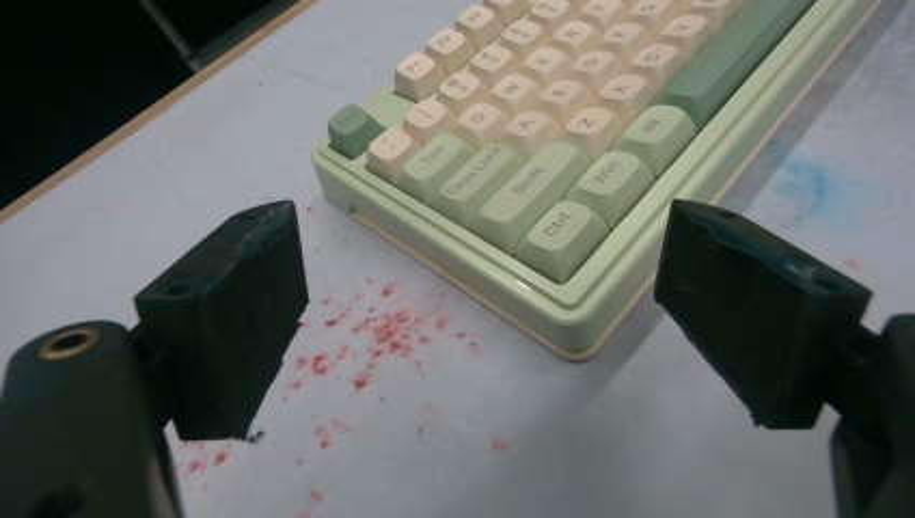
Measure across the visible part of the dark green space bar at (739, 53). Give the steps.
Physical size ≈ 1.7 cm
Opposite edges: (718, 35), (755, 68)
Apparent size = √((755 - 718)² + (68 - 35)²) = 50 px
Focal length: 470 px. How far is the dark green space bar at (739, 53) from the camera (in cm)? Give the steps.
Distance = focal length · physical size / apparent size = 470 · 1.7 / 50 = 16.0 cm
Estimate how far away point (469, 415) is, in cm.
13.7
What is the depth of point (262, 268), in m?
0.085
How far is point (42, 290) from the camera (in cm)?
25.9
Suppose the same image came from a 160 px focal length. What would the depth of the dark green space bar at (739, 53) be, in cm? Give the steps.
Distance = focal length · physical size / apparent size = 160 · 1.7 / 50 = 5.4 cm
